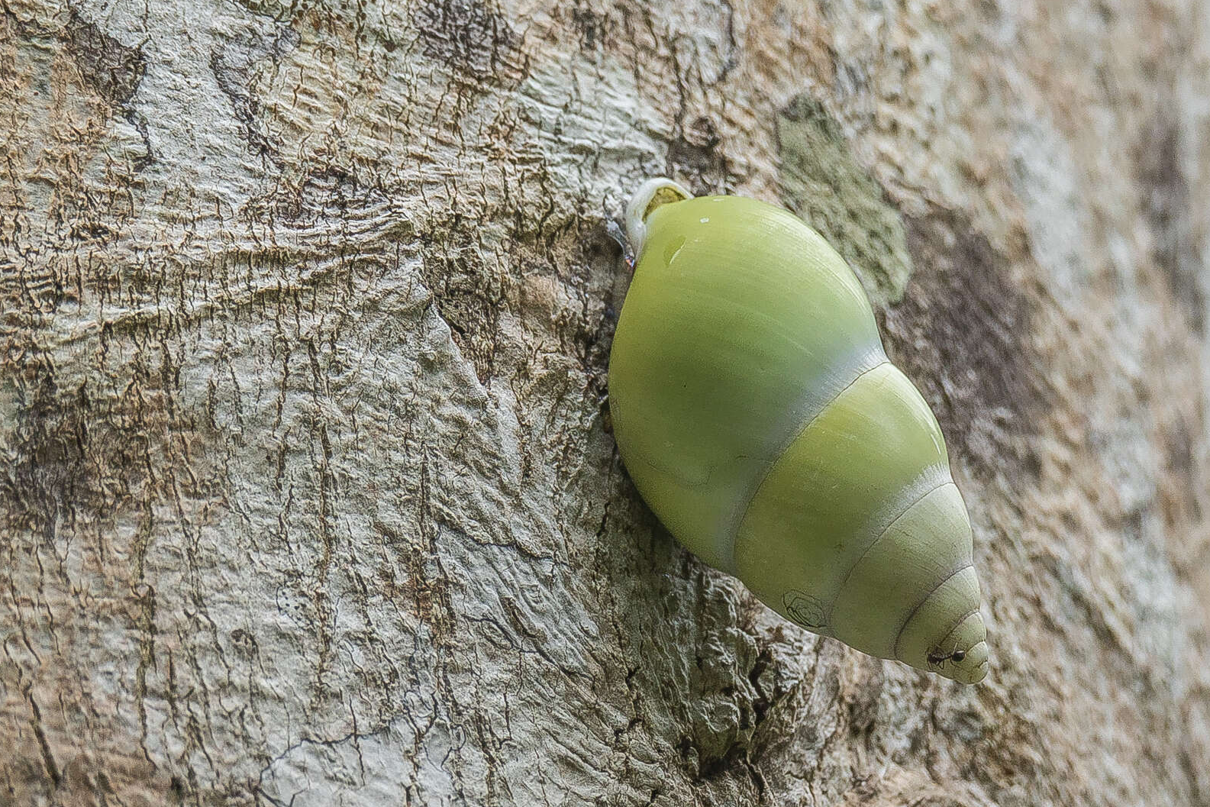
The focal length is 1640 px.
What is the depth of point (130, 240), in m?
0.124
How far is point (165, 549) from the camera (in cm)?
12.1
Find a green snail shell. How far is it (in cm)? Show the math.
Location: (788, 432)
Edge pixels: (638, 193), (962, 681)
Span in pixels = √((962 - 638)² + (681 - 193)²) = 586 px
Real span ≈ 4.4 cm
Depth = focal length · real span / span in pixels = 1640 · 4.4 / 586 = 12.3 cm
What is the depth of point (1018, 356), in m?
0.169
